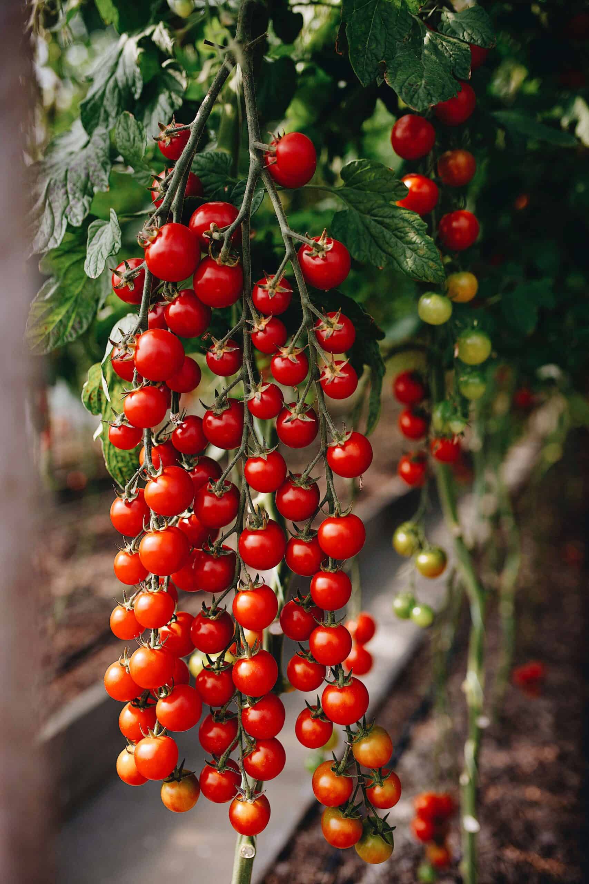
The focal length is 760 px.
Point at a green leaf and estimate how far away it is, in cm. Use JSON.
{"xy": [360, 346], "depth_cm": 41.1}
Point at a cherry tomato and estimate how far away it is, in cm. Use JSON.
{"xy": [291, 160], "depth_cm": 34.2}
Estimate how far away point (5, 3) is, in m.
0.350
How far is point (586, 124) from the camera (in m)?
0.550
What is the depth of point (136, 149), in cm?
38.2
